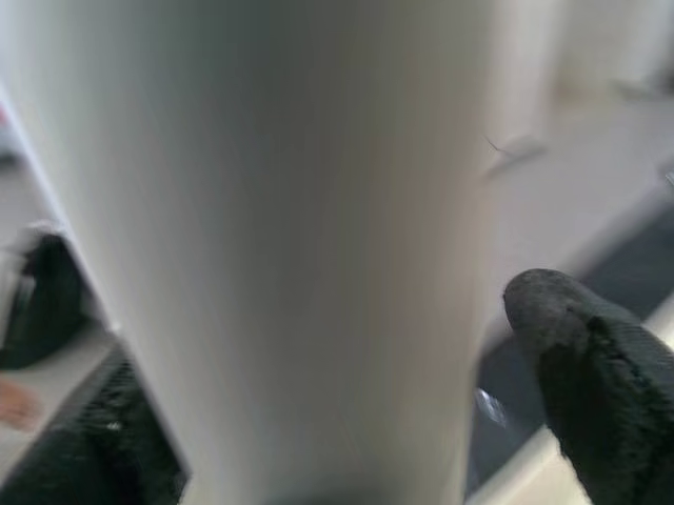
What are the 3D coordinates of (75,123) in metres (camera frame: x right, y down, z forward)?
(-0.039, -0.019, 0.063)

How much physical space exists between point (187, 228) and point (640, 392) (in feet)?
0.219

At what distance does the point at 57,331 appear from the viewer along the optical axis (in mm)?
879

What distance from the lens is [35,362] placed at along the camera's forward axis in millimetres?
876

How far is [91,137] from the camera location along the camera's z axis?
6.4 centimetres

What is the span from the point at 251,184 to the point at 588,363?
59mm

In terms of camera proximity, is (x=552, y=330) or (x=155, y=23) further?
(x=552, y=330)

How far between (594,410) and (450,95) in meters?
0.053

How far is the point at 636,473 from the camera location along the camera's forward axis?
0.061 m

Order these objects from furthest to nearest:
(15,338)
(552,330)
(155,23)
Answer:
(15,338), (552,330), (155,23)

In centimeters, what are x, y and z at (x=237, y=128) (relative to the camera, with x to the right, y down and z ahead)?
(-1.2, -1.5, 5.1)

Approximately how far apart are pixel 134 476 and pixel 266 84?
0.058 m

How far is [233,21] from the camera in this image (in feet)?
0.180

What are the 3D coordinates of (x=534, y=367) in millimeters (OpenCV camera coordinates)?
(37, 23, 82)

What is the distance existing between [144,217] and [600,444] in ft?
0.258

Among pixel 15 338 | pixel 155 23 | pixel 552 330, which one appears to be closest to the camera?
pixel 155 23

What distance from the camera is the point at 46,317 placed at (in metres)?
0.848

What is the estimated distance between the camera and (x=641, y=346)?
0.211ft

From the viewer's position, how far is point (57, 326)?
2.870ft

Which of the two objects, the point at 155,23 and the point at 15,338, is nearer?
the point at 155,23

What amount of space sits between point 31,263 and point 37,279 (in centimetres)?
3.7

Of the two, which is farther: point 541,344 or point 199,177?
point 541,344

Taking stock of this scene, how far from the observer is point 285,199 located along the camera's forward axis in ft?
0.179
